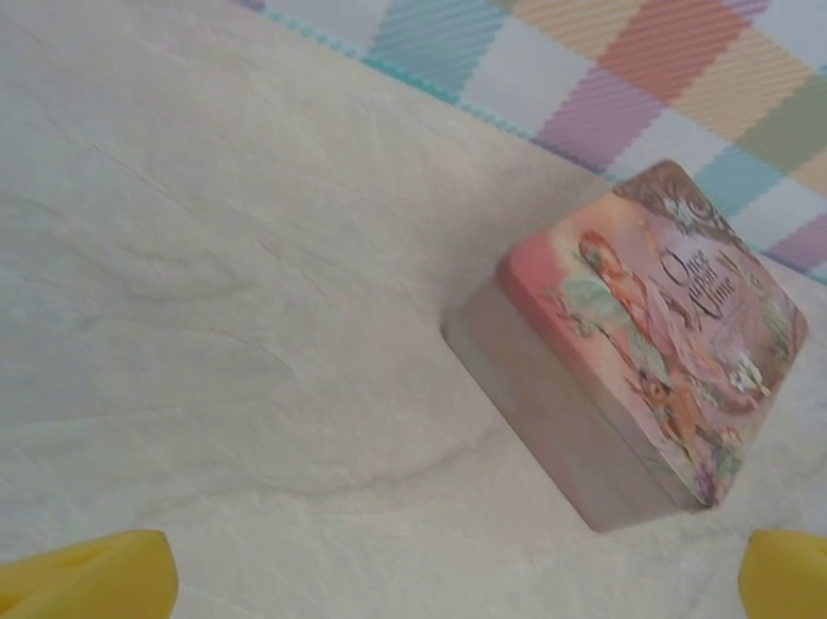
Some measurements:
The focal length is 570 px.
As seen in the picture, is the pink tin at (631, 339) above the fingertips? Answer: yes
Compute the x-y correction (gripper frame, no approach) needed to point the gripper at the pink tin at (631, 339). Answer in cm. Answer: right by 10.2 cm, down by 6.6 cm
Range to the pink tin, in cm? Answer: 32.4 cm
